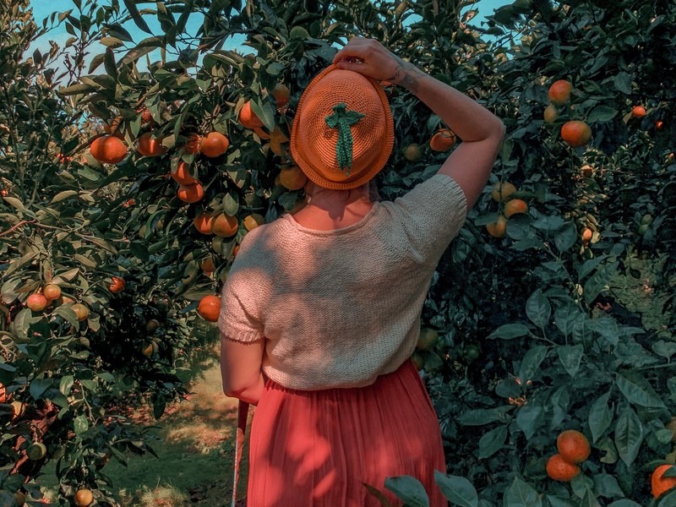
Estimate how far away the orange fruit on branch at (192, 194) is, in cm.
172.5
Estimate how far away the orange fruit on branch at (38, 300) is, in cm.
219.7
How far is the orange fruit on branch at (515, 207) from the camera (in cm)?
173.0
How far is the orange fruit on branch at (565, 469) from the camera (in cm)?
137.8
